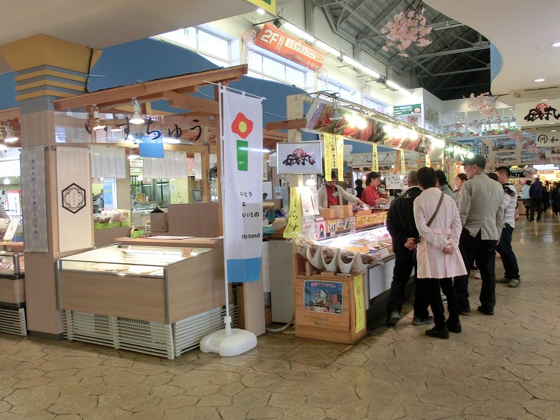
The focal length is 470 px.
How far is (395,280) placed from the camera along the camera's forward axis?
5454 millimetres

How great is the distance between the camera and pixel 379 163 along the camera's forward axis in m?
16.5

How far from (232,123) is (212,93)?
4.78 meters

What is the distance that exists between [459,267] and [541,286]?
10.00 ft

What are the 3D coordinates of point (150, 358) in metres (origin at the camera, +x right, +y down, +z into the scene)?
(-1.27, 1.45, 4.72)

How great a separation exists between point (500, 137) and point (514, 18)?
13199mm

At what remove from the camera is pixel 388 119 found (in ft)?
27.4

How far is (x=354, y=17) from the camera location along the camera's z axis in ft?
57.8

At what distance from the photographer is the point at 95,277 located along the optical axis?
5113 millimetres

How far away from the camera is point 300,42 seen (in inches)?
566

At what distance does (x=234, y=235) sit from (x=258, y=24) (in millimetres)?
10567

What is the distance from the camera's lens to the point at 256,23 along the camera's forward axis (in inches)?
539

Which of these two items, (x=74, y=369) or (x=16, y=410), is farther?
(x=74, y=369)

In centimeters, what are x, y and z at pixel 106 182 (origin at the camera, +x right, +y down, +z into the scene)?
(-488, -77, 1347)

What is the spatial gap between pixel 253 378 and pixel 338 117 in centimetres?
351

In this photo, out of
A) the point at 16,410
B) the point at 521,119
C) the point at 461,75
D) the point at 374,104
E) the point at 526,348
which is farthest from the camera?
the point at 461,75

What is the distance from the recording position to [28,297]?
18.6 ft

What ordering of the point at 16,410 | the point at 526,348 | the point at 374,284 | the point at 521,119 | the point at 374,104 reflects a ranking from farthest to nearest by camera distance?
the point at 374,104, the point at 521,119, the point at 374,284, the point at 526,348, the point at 16,410

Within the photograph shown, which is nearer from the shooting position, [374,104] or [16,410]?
[16,410]

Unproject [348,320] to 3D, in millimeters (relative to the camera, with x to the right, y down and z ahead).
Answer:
(696, 1117, 4743)

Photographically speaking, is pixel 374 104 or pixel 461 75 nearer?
pixel 374 104

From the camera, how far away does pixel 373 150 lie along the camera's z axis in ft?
28.8

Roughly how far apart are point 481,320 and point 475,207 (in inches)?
53.5
